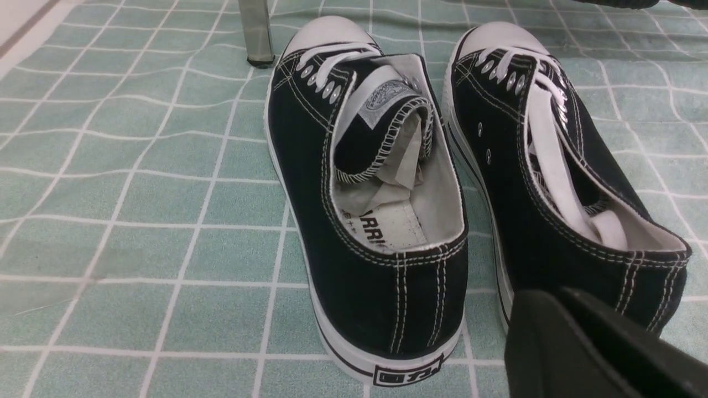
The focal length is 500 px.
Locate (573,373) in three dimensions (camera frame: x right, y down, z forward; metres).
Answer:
(0.037, 0.029, 0.085)

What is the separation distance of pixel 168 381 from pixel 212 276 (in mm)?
57

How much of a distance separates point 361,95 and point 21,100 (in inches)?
10.80

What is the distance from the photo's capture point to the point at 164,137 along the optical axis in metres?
0.339

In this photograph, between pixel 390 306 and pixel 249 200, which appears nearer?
pixel 390 306

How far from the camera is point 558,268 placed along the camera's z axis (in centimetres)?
19.5

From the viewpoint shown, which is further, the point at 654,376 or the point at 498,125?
the point at 498,125

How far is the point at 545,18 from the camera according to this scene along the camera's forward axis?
48.6 centimetres

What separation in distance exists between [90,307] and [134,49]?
0.259m

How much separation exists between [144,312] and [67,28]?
32.9 centimetres

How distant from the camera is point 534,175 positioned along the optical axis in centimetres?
21.9

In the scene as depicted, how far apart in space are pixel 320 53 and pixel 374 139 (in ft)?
0.309

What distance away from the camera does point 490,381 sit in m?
0.225

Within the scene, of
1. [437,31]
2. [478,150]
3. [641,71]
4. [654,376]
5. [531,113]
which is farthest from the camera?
[437,31]

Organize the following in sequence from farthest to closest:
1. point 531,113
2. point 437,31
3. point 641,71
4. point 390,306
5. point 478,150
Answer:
point 437,31
point 641,71
point 478,150
point 531,113
point 390,306

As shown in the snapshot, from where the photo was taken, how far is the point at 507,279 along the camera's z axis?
23.9 cm

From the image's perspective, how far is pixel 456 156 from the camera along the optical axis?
0.334 m

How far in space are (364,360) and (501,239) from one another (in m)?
0.090

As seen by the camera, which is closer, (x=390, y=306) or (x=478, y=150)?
(x=390, y=306)

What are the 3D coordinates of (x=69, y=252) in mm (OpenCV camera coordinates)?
(-152, 25, 267)

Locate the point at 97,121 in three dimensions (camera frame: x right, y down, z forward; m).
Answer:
(-0.180, -0.059, 0.350)

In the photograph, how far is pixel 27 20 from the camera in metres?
0.452

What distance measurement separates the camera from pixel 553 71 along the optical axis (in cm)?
25.4
